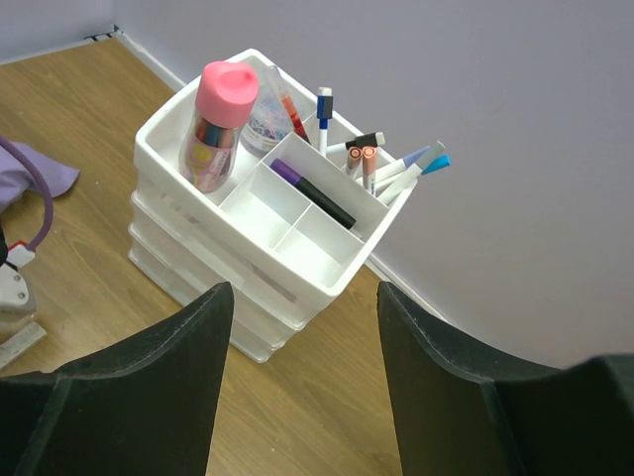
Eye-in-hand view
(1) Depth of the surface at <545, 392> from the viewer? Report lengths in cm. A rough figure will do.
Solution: 4
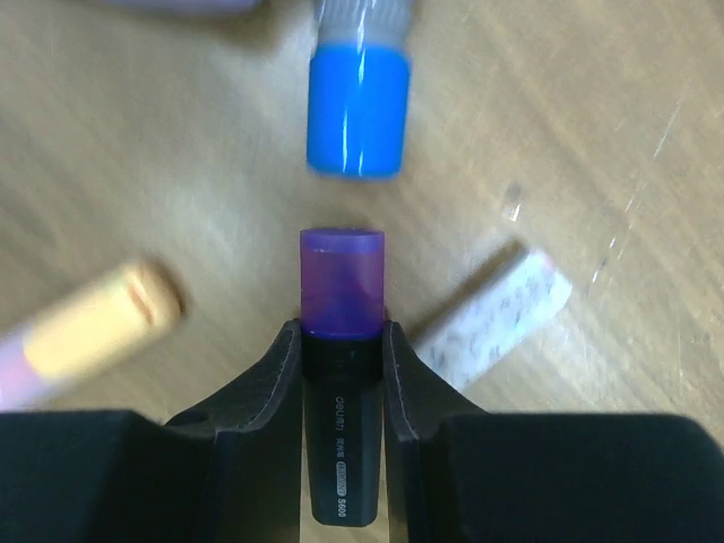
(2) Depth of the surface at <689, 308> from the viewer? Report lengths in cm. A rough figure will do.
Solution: 15
